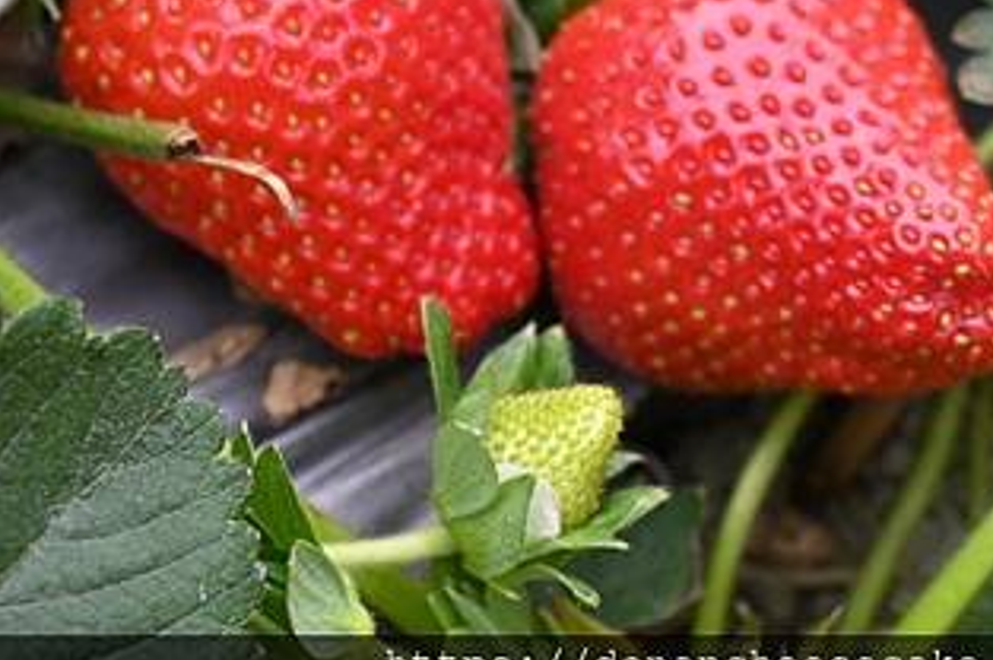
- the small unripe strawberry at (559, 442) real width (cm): 1
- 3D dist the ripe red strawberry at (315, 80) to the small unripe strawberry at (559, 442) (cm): 4
